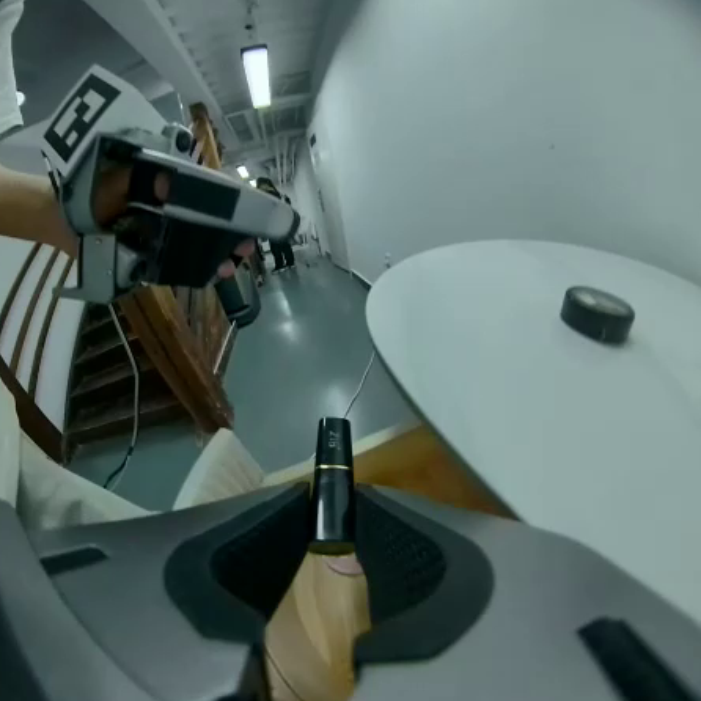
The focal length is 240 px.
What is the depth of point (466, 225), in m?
0.779
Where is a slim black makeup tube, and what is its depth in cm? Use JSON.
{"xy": [332, 470], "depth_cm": 11.0}
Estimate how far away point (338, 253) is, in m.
3.030
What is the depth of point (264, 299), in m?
2.644
